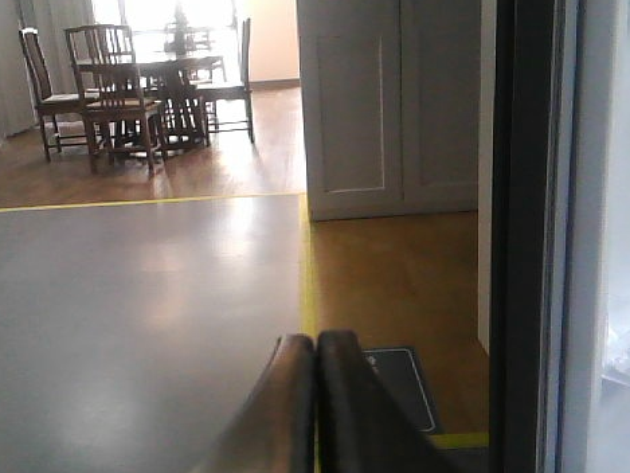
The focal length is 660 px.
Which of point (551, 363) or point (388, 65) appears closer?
point (551, 363)

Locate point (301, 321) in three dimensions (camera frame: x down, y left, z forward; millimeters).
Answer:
(301, 48, 2357)

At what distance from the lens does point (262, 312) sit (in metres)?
2.453

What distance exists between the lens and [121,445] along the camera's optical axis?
1.759 meters

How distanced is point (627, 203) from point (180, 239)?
9.319ft

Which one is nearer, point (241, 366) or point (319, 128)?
point (241, 366)

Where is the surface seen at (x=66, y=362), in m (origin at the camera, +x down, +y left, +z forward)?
(0.411, 0.815, 2.207)

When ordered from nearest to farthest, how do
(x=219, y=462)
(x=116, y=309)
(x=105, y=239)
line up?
(x=219, y=462) → (x=116, y=309) → (x=105, y=239)

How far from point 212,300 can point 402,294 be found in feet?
2.398

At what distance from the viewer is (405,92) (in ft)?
10.702

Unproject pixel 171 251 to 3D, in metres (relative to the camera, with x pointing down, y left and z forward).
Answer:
(0.073, 0.682, 3.156)

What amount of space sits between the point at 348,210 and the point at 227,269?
85.7cm

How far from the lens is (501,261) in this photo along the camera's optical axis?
644 millimetres

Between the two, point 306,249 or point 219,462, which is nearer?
point 219,462

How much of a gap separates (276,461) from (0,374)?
7.734 ft

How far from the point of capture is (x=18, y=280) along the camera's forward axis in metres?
2.959

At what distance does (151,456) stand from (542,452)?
1272 millimetres

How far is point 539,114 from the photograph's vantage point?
571mm

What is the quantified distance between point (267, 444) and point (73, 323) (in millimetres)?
2591

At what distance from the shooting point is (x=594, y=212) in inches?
22.67

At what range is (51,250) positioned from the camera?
3299 mm

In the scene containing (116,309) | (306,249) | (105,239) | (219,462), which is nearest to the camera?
(219,462)

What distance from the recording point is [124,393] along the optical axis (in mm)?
1995
